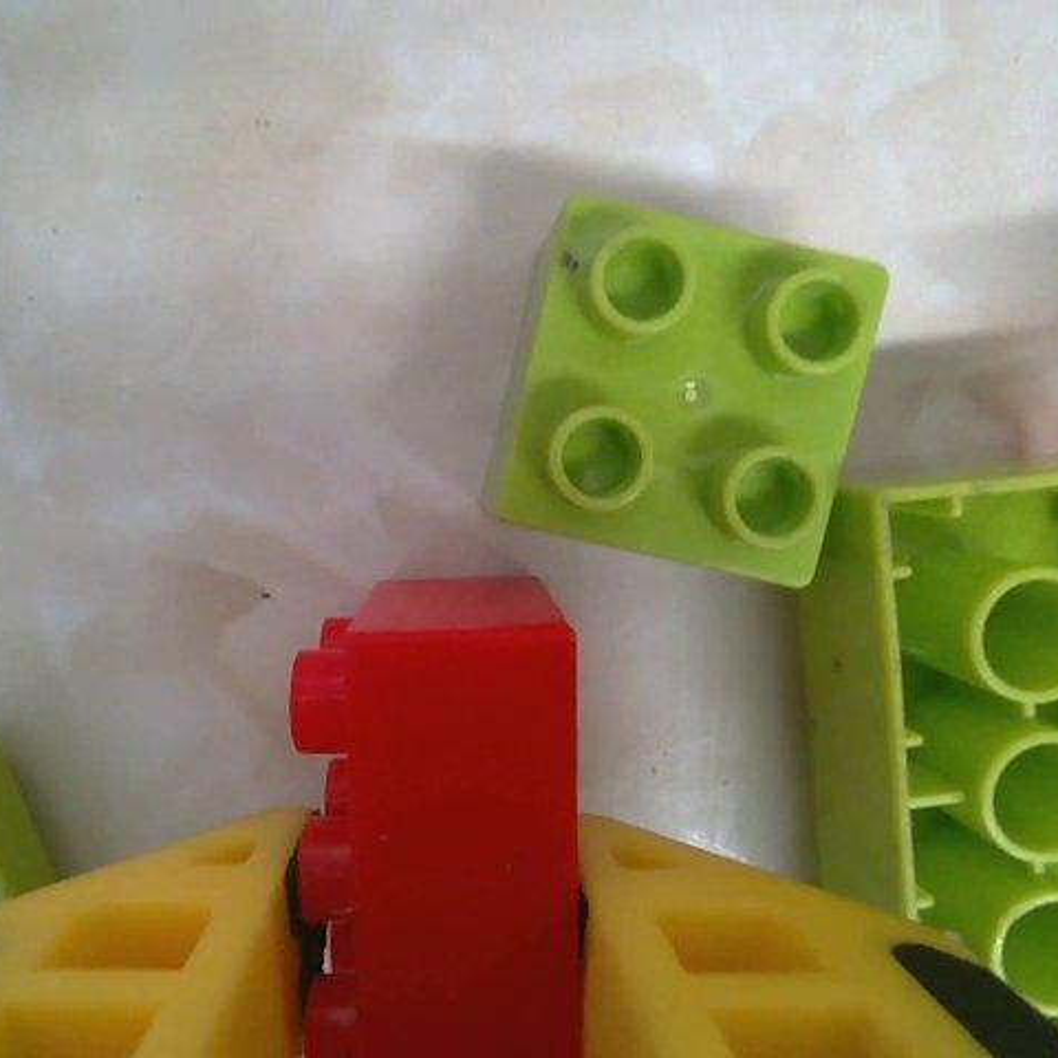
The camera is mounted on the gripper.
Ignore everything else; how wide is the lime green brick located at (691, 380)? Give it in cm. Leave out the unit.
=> 3.1
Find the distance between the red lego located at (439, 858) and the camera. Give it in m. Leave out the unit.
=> 0.074
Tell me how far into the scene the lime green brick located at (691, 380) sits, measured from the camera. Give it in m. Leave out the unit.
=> 0.080
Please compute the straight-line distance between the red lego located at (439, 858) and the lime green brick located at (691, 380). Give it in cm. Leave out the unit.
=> 4.8
